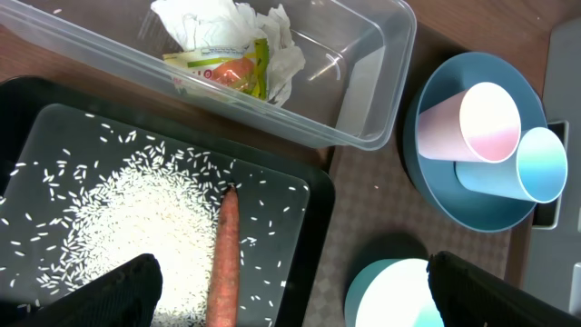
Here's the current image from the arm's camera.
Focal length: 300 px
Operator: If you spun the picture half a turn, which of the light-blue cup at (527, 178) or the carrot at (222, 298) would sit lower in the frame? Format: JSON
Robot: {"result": "the light-blue cup"}
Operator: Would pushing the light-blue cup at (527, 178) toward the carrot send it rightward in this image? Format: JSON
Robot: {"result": "no"}
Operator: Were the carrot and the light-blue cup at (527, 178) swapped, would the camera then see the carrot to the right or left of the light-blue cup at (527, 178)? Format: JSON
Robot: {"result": "right"}
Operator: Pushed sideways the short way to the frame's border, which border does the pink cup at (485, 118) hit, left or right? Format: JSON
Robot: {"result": "right"}
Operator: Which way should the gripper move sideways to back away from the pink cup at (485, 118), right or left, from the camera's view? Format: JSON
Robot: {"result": "left"}
